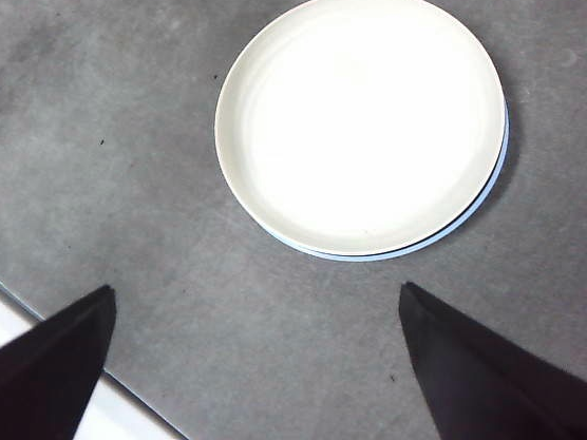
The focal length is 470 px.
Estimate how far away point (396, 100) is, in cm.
36.7
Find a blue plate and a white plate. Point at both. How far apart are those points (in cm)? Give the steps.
Blue plate: pixel (423, 244), depth ≈ 31.4 cm
White plate: pixel (360, 118), depth ≈ 37.0 cm
Gap across the image ≈ 9.5 cm
Depth gap = 37.0 - 31.4 = 5.6 cm
Straight-line distance = sqrt(gap across the image^2 + depth gap^2) = sqrt(9.5^2 + 5.6^2) = 11.0 cm
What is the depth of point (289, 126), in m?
0.38
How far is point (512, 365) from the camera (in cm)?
8.1
